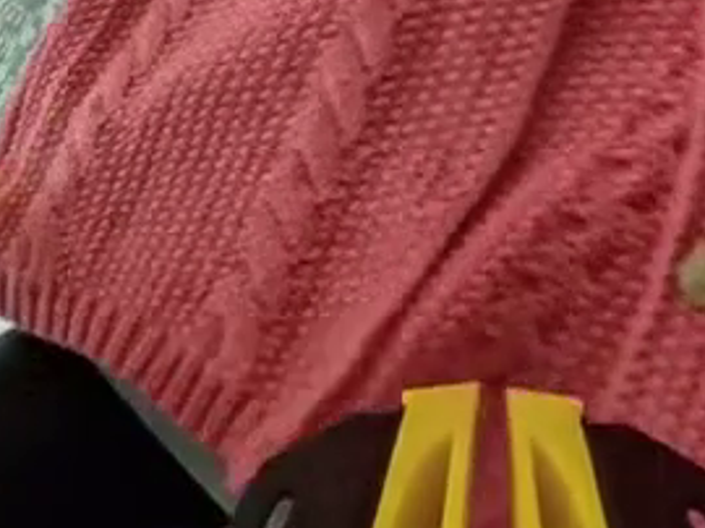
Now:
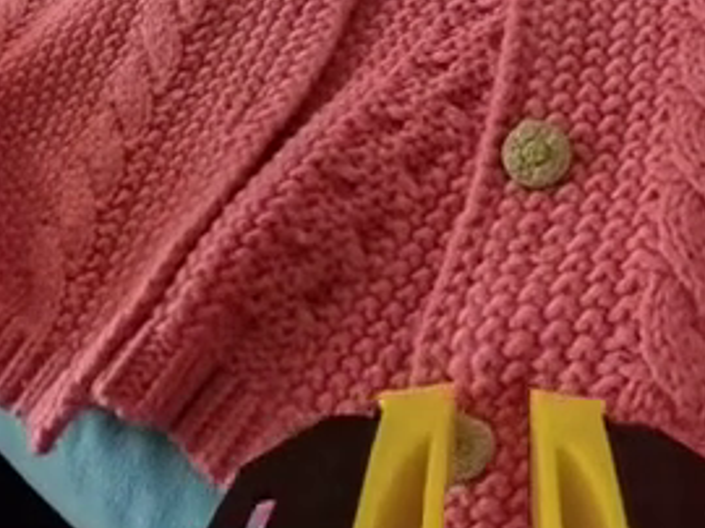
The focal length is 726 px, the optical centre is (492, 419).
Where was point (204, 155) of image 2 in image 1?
[395, 225]
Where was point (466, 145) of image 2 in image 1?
[641, 250]
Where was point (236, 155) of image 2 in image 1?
[429, 234]
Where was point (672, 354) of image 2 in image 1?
out of view
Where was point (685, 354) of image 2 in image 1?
out of view
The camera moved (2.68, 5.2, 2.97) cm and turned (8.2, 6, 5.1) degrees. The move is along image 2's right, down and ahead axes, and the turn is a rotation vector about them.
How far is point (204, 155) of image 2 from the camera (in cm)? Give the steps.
Match in image 1: (395, 225)
Lens distortion: too large to triangulate
Depth by eye ~ 19.7 cm
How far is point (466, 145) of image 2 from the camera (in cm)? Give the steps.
Match in image 1: (641, 250)
Lens distortion: too large to triangulate
Depth by eye ~ 18.6 cm
